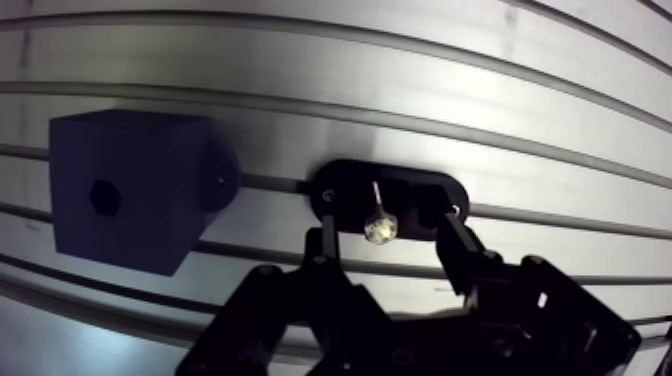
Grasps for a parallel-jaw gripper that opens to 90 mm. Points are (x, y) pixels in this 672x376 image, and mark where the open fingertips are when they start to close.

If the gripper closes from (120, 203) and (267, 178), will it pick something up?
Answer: No

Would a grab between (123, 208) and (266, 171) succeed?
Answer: No

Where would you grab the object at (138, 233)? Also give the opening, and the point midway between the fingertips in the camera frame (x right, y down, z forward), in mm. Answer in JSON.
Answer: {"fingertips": [[186, 107], [188, 264]], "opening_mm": 90, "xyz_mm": [-74, -1, 200]}

